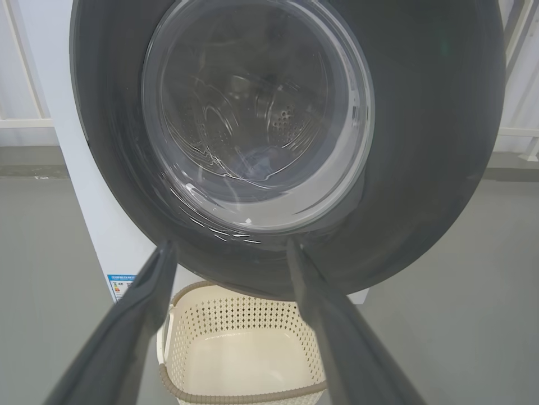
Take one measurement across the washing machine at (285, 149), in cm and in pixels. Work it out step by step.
Actual span ≈ 52.2 cm
Edges: (62, 149), (491, 149)
Span in the image = 491 - 62 = 429 px
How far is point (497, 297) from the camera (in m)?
0.652
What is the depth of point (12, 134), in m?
1.114
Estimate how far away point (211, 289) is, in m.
0.531
